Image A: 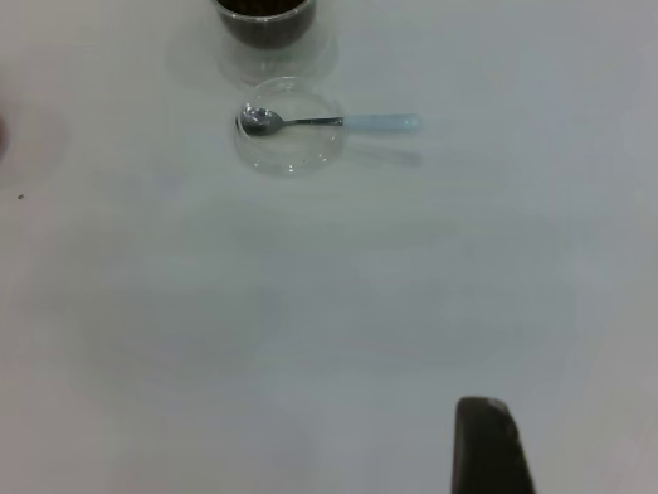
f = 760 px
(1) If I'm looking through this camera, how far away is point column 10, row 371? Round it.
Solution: 50 centimeters
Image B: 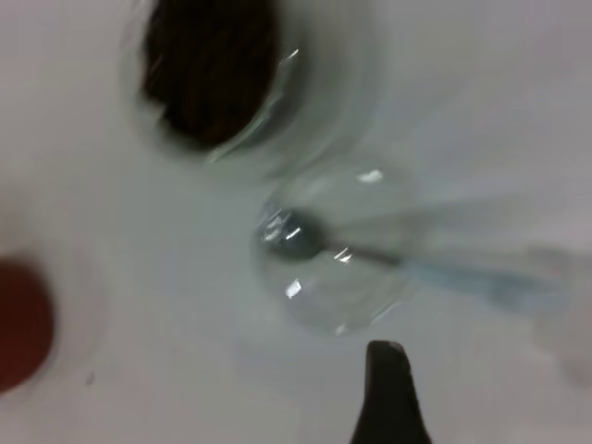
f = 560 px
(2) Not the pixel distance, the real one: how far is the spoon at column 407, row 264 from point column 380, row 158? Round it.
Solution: 5 centimeters
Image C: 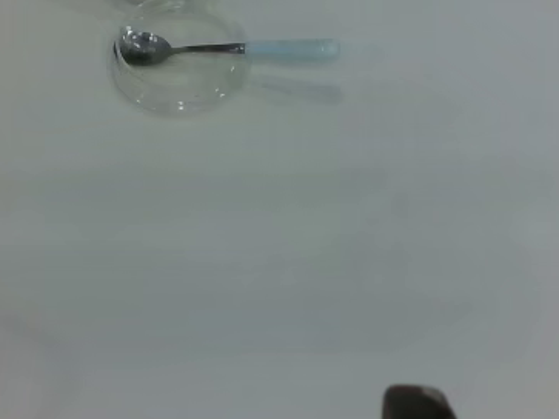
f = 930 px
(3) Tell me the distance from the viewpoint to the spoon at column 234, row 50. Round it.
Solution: 59 centimeters
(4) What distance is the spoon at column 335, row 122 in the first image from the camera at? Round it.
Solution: 59 centimeters
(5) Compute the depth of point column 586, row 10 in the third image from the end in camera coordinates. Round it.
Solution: 64 centimeters
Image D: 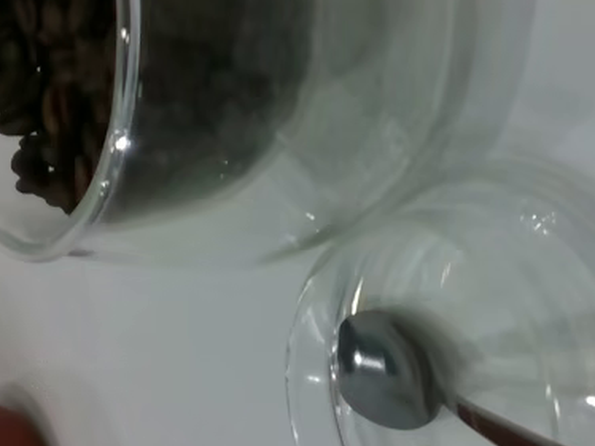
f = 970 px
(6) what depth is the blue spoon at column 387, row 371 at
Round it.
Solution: 21 centimeters
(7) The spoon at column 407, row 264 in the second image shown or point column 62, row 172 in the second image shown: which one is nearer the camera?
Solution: The spoon at column 407, row 264 in the second image shown
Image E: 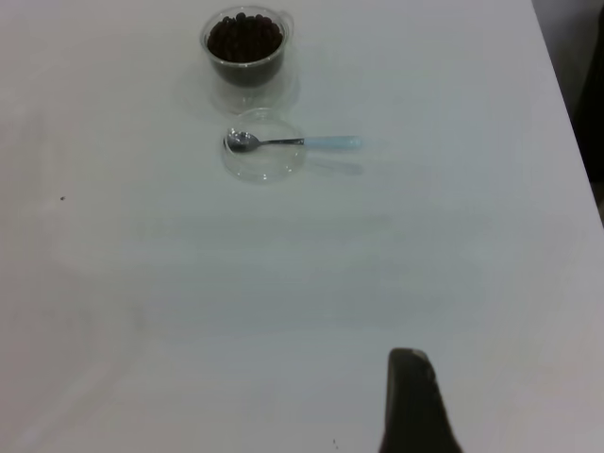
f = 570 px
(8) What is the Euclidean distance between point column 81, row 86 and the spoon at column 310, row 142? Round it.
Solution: 27 centimeters
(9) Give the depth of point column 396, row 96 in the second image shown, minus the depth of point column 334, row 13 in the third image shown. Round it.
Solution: -34 centimeters
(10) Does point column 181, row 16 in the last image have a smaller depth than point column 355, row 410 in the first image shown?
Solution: Nope
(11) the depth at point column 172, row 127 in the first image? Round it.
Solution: 60 centimeters
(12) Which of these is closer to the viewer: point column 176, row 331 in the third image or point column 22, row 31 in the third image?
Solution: Point column 176, row 331 in the third image
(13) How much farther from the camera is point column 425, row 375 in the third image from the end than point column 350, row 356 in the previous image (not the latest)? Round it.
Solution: 27 centimeters
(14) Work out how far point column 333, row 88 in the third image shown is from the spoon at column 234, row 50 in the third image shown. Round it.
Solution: 7 centimeters
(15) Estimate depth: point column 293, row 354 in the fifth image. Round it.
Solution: 48 centimeters
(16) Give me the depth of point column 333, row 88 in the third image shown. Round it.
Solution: 57 centimeters
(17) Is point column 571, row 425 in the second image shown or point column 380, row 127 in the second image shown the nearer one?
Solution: Point column 571, row 425 in the second image shown
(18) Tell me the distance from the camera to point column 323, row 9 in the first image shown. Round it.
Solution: 65 centimeters
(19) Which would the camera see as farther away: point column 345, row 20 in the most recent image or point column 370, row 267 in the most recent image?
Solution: Point column 345, row 20 in the most recent image
